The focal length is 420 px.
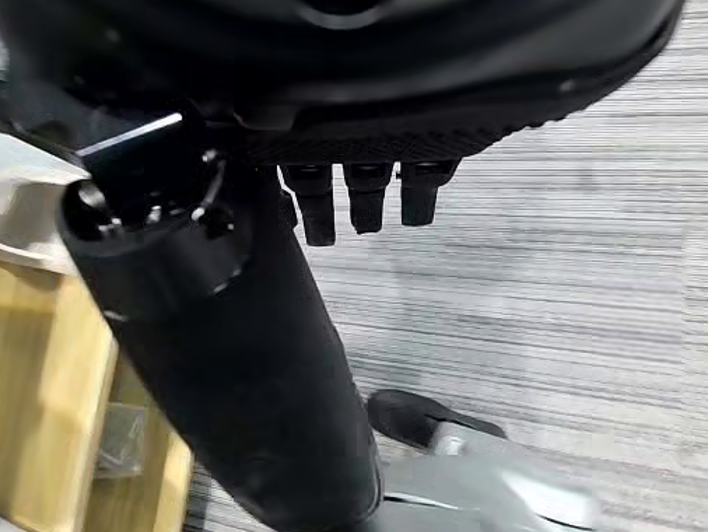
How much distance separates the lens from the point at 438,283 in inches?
24.04

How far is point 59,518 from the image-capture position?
1.210 ft

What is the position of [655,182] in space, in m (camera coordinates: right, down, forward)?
(0.385, -0.107, 0.580)

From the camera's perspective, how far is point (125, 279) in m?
0.058

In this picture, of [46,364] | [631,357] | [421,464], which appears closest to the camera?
[421,464]

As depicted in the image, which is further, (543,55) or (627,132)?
(627,132)

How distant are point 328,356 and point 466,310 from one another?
0.538m

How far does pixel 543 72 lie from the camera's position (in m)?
0.052

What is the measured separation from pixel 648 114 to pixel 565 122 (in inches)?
3.83

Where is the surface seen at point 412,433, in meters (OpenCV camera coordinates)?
(0.074, 0.216, 0.559)

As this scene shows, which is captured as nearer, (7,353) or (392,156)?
(392,156)

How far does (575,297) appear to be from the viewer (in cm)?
57.4

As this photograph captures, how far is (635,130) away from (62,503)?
78.1 centimetres

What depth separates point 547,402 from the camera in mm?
555

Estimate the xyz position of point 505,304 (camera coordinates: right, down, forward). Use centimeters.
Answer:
(20.1, 5.1, 58.7)

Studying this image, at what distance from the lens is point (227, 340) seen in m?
0.067

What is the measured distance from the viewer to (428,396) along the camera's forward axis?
0.586 metres

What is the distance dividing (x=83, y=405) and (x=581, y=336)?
1.877 ft

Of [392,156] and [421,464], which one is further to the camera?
[421,464]

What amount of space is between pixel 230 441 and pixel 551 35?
0.078m

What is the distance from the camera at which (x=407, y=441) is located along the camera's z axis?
56.5cm

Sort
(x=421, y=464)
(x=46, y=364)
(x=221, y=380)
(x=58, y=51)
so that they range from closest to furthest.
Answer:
(x=58, y=51) < (x=221, y=380) < (x=421, y=464) < (x=46, y=364)

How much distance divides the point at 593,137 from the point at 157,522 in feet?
2.503
